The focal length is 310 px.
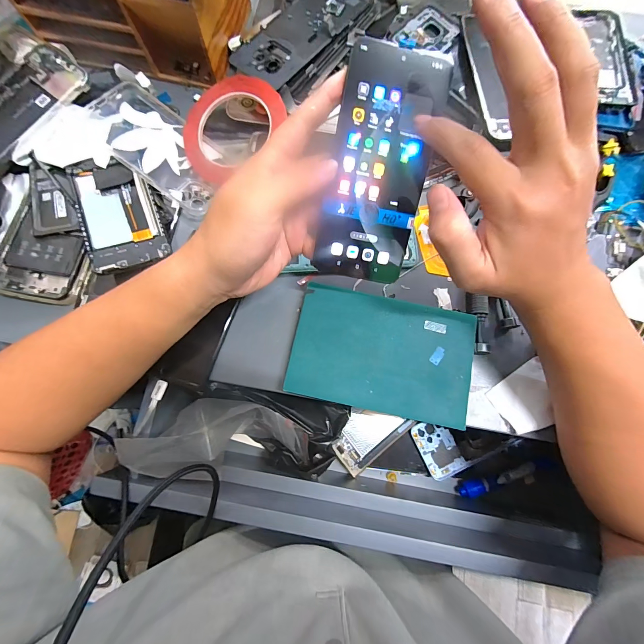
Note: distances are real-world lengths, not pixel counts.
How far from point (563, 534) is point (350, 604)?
0.270 m

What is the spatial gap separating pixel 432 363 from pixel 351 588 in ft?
0.679

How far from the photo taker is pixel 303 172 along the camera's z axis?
0.224 m

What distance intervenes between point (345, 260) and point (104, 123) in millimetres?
304

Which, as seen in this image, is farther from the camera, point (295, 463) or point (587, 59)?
point (295, 463)

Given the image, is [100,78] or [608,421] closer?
[608,421]

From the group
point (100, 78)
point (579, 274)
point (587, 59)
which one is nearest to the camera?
point (587, 59)

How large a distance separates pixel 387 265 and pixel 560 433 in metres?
0.210

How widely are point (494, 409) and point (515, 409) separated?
1.7 cm

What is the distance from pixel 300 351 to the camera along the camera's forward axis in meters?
0.288

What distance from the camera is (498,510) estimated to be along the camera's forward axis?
15.66 inches

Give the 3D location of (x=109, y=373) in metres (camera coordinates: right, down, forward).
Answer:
(-0.173, 0.042, 0.251)

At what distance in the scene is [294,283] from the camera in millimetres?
316

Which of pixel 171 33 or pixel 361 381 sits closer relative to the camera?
pixel 361 381

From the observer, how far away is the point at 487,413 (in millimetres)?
291

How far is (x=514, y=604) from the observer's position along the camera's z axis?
0.853 m

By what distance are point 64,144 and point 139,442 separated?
31.5cm

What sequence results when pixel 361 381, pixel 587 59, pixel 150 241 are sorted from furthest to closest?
1. pixel 150 241
2. pixel 361 381
3. pixel 587 59

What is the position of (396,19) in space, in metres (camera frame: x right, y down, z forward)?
(0.081, -0.330, 0.336)

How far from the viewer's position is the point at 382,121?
22.5 centimetres

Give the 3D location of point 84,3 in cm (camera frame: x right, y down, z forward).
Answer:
(-25.0, -33.6, 32.5)

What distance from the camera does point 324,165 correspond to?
22.7cm

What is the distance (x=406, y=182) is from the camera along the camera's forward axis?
238mm
